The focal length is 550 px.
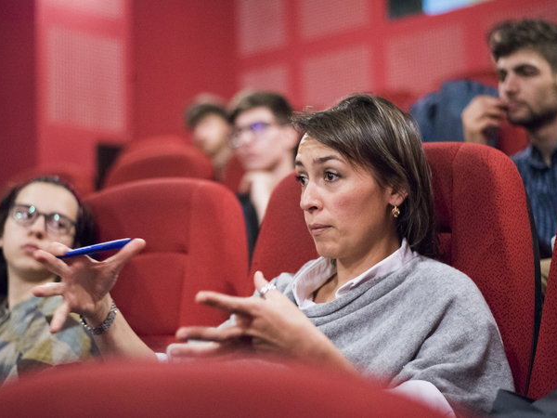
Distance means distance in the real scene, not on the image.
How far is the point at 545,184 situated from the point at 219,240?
94cm

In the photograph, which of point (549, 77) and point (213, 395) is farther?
point (549, 77)

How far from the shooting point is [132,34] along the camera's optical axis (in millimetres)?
4682

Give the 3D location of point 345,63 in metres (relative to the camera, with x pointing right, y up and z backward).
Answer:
(0.55, 1.19, -4.53)

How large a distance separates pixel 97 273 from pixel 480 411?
67cm

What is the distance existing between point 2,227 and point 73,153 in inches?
106

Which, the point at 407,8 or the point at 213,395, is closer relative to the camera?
the point at 213,395

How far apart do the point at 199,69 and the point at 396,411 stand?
16.5 feet

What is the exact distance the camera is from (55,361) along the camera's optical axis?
45.6 inches

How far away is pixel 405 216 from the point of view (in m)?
1.05

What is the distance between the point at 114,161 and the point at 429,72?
2.44m

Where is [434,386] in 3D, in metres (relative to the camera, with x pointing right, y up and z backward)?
(0.22, -0.26, -0.80)

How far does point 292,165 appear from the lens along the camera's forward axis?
2.24 metres

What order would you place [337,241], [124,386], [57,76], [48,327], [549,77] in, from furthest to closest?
1. [57,76]
2. [549,77]
3. [48,327]
4. [337,241]
5. [124,386]

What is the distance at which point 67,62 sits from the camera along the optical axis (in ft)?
13.2

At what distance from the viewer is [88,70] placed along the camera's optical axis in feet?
13.7

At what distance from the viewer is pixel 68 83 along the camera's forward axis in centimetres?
404

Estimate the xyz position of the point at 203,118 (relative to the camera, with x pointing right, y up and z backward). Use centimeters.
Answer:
(-46, 55, -332)

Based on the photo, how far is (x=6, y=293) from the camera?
4.87 feet

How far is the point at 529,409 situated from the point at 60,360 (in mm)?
910

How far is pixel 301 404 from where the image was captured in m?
0.37

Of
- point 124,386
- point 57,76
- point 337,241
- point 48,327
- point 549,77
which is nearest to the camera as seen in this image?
point 124,386

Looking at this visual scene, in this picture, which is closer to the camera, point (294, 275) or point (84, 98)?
point (294, 275)
